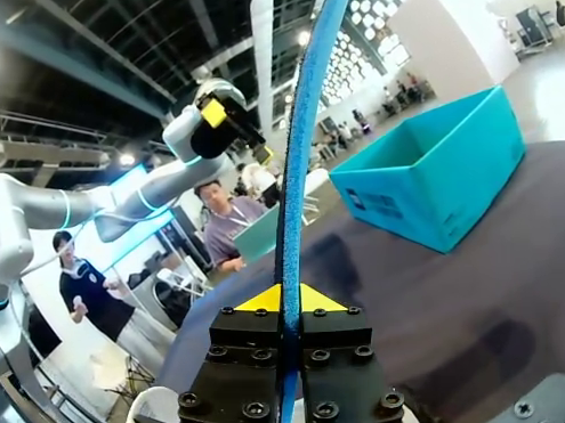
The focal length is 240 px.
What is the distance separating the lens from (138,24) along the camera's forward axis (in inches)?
126.39

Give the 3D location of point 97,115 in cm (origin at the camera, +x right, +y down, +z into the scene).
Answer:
(-471.0, -230.5, 437.4)

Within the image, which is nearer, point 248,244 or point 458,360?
point 458,360

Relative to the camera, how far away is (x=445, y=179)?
0.832 ft

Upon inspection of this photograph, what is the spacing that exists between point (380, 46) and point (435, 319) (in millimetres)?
8302

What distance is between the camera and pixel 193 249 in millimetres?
4742

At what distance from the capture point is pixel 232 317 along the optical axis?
8.4cm

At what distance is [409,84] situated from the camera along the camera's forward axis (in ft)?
18.982

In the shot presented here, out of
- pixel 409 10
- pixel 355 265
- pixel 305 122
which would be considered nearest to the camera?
pixel 305 122

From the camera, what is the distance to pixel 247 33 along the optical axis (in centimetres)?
539.1

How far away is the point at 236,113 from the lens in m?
0.364

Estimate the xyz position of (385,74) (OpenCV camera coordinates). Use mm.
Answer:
(3221, -4291, 6190)

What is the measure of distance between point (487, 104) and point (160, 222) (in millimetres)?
2420

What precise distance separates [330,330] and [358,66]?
27.296 feet

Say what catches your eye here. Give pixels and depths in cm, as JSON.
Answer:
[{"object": "insole", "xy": [305, 135], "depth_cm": 7.6}]

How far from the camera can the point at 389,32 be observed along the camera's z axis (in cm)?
513.8

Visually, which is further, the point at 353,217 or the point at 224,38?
the point at 224,38

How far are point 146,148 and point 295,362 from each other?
7.632 meters
